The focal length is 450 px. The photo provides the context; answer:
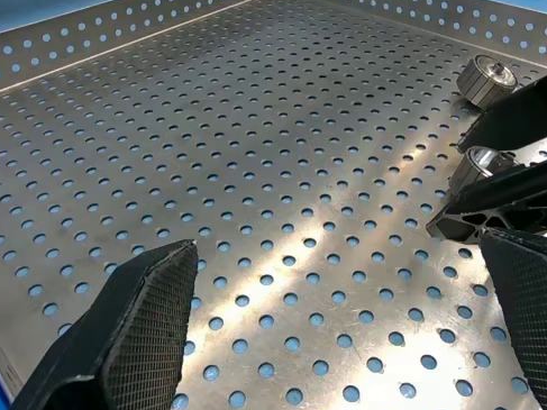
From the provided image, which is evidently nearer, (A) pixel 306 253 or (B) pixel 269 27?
(A) pixel 306 253

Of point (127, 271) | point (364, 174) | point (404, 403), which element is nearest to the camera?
point (127, 271)

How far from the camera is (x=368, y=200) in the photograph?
0.780ft

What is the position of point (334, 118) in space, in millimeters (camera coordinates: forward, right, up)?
(295, 41, 58)

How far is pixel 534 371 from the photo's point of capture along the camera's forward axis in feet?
0.268

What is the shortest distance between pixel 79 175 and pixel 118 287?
204mm

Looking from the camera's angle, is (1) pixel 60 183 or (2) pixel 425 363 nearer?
(2) pixel 425 363

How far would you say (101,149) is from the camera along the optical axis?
28.1 centimetres

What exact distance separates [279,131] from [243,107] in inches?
1.54

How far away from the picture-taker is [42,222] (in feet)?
0.771

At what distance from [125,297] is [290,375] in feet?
0.364

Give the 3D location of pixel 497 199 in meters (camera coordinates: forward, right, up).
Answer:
(0.165, 0.085, 0.002)

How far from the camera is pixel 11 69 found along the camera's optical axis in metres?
0.337

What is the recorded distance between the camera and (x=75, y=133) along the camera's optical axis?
294 millimetres

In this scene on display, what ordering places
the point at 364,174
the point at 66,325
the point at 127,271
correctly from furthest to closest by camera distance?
the point at 364,174
the point at 66,325
the point at 127,271

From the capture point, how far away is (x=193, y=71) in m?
0.349

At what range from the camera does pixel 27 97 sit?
0.328 meters

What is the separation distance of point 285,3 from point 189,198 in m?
0.293

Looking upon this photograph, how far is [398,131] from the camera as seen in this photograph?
0.282 meters

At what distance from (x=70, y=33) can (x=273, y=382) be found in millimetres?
320

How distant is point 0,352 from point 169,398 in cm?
13.5

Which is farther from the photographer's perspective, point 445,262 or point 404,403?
point 445,262

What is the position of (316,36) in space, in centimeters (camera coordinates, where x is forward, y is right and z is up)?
(39.1, 3.8, 15.2)
